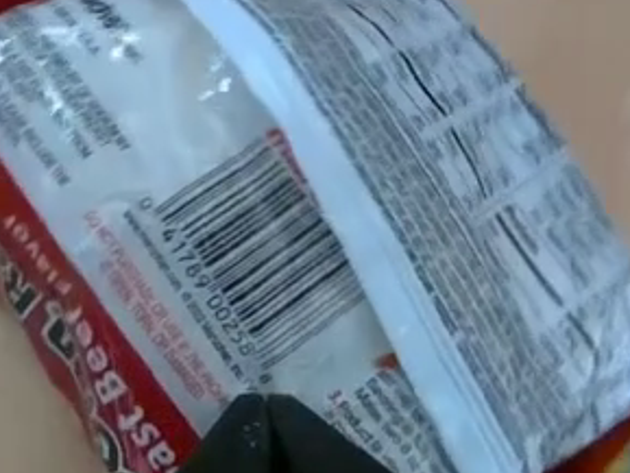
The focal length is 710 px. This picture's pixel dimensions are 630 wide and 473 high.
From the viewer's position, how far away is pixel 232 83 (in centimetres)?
12.0

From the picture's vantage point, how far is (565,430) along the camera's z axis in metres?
0.132

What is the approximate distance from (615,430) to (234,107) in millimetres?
93

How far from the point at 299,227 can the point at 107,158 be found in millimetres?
34

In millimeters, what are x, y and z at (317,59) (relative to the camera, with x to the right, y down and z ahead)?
(0, -30, 126)

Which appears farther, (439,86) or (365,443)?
(439,86)

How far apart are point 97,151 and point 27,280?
2.4 cm

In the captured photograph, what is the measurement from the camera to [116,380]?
110 mm

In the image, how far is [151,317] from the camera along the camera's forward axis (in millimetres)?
111

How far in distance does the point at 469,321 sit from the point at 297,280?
0.031m

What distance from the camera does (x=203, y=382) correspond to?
111mm

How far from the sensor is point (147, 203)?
114 mm

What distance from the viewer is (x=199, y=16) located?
4.77 inches

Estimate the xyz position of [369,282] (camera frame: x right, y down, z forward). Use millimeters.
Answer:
(8, 8, 120)

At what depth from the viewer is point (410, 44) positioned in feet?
0.458

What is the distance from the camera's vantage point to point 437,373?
4.74 inches

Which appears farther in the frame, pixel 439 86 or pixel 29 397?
pixel 439 86

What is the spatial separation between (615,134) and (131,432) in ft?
0.424

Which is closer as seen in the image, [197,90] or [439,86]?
[197,90]

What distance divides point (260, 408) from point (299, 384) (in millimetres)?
18

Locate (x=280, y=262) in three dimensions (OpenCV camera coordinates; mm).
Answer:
(-6, 4, 117)
